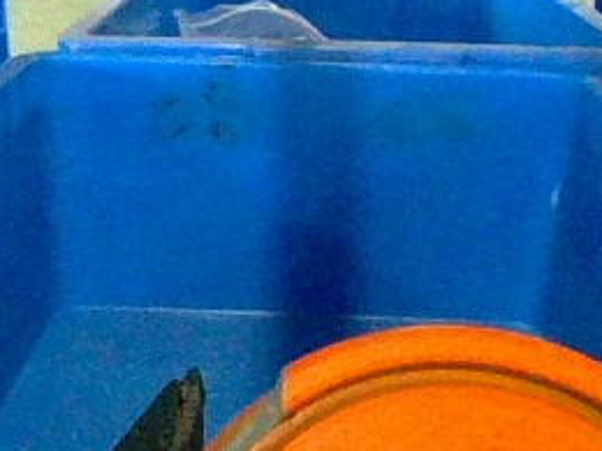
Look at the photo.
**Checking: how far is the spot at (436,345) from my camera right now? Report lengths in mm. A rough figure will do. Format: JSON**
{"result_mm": 70}

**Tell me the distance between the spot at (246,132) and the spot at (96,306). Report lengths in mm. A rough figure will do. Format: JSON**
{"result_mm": 140}

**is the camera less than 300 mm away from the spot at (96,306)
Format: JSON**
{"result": false}

